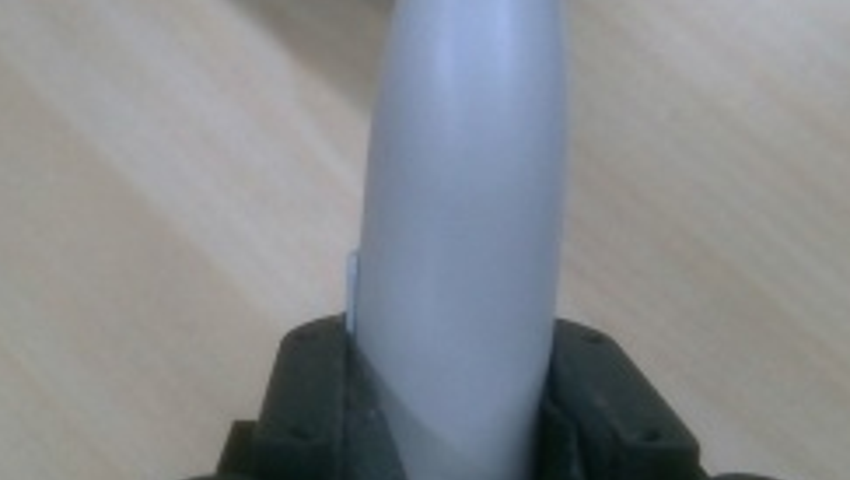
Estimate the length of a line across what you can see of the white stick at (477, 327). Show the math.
Physical size: about 2.4 cm
Endpoints: (350, 319), (549, 332)
Apparent size = sqrt((549 - 350)^2 + (332 - 319)^2) = 199 px
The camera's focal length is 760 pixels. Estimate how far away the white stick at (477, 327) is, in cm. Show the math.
Distance = focal length * physical size / apparent size = 760 * 2.4 / 199 = 9.2 cm
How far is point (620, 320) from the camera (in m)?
0.207
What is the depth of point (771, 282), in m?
0.210
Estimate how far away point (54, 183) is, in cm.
21.5
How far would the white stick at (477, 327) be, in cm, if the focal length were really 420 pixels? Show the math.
Distance = focal length * physical size / apparent size = 420 * 2.4 / 199 = 5.1 cm
